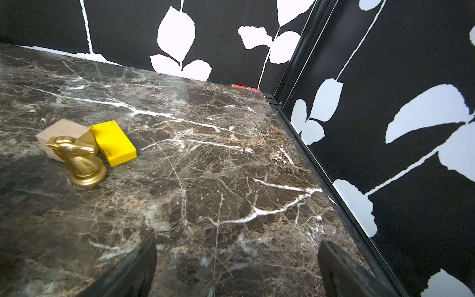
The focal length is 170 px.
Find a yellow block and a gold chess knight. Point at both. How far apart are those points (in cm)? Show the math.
Yellow block: at (114, 144), depth ~ 19.4 cm
Gold chess knight: at (78, 153), depth ~ 14.8 cm
Offset in the image plane ~ 0.9 cm
Depth offset = 19.4 - 14.8 = 4.6 cm
Distance = sqrt(offset in the image plane**2 + depth offset**2) = sqrt(0.9**2 + 4.6**2) = 4.7 cm
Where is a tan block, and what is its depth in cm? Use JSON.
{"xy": [63, 128], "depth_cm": 17.2}
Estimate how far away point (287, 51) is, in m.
0.42
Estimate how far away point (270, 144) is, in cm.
30.8
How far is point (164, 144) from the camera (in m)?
0.24
